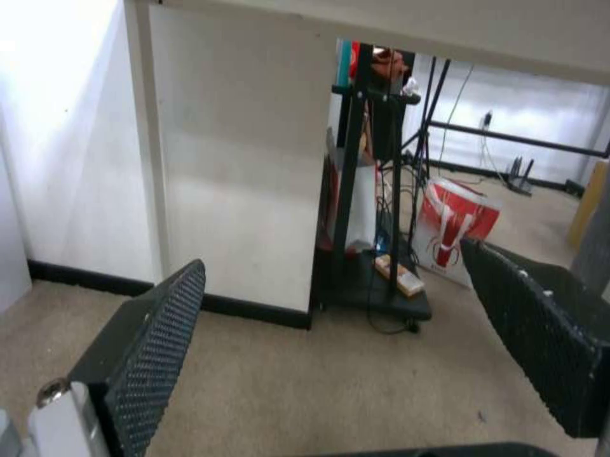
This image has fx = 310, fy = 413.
deeper object, the spot at (346, 80) vs the spot at (326, 265): The spot at (326, 265).
larger camera distance the spot at (355, 360) or the spot at (546, 163): The spot at (546, 163).
the spot at (133, 158) camera range: 84.9 centimeters.
camera-to-spot at (587, 301) distance: 7.6 centimeters.
the spot at (90, 259) distance from viewpoint: 96.5 centimeters.
range the spot at (133, 158) to the spot at (587, 301): 96.3 centimeters.
